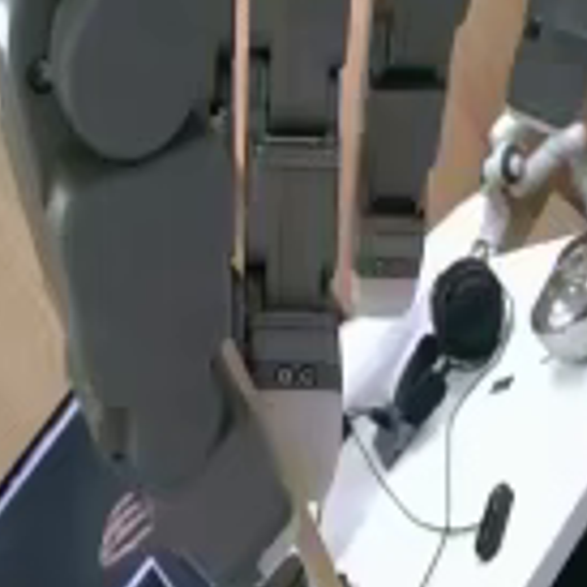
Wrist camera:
Of the spot at (520,482) and the spot at (469,212), the one nearer the lens is the spot at (520,482).
The spot at (503,173) sits two hundred forty-one centimetres from the camera.
Looking at the spot at (357,503) and the spot at (430,469), the one further back is the spot at (357,503).
The straight-line distance between the spot at (23,572) and the spot at (520,482) is sixty-nine centimetres.
